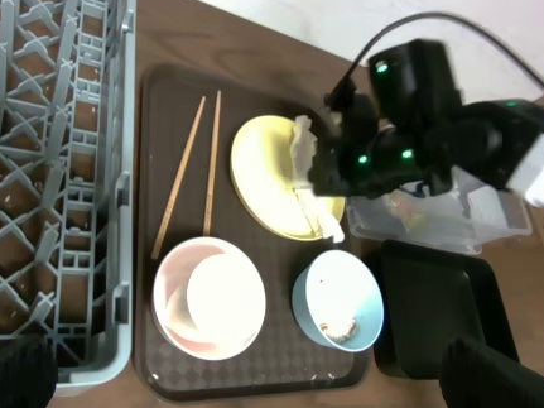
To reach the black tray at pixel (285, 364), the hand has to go right.
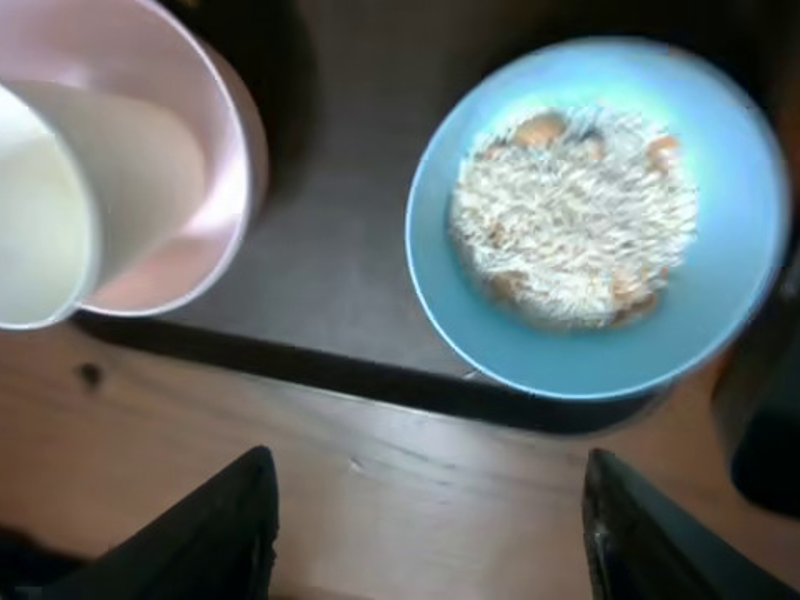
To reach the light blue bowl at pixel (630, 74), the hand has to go right.
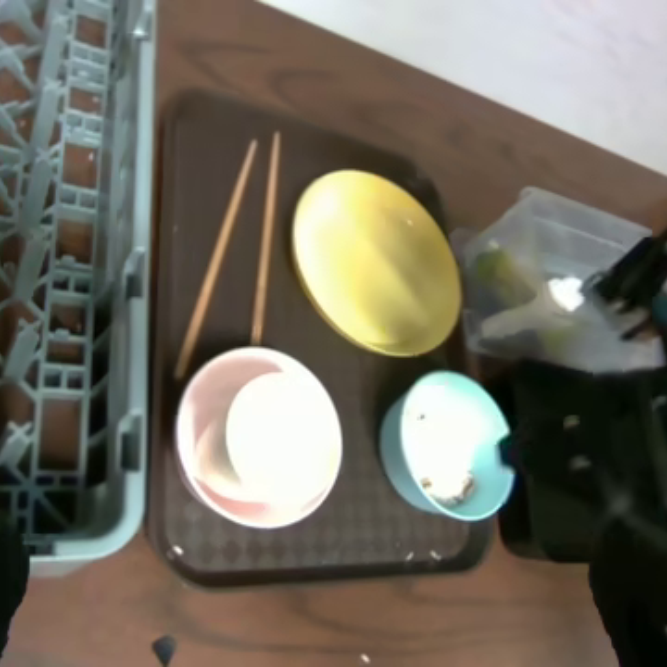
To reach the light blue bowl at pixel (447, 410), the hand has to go right.
